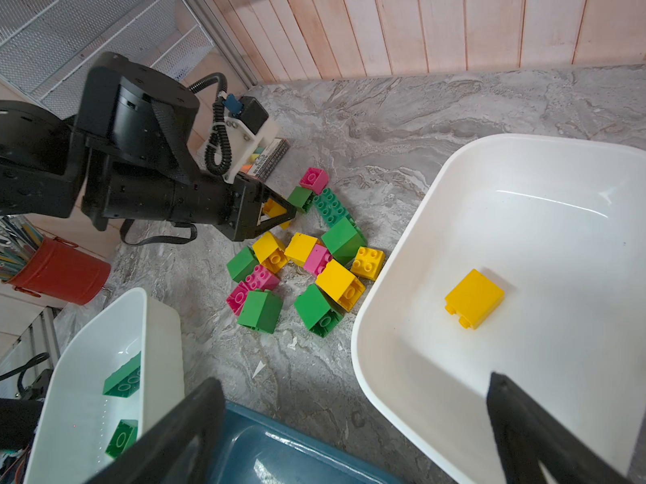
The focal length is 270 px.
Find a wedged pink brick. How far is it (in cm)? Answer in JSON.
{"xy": [318, 257], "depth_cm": 31.6}
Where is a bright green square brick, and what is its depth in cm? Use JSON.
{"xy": [321, 315], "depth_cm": 27.7}
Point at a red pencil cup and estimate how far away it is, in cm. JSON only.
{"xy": [62, 273], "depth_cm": 51.2}
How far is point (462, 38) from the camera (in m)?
0.421
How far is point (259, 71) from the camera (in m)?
0.769
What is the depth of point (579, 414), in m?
0.186
